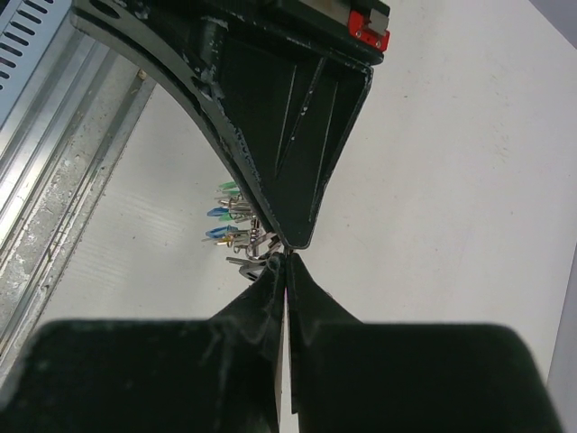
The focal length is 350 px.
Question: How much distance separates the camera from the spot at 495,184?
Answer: Around 52.6 centimeters.

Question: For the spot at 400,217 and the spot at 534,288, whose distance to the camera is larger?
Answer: The spot at 534,288.

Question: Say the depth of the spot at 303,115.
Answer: Around 13.7 centimeters.

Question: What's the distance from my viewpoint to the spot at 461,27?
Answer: Around 51.0 centimeters.

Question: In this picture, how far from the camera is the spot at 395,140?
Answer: Around 45.3 centimeters.

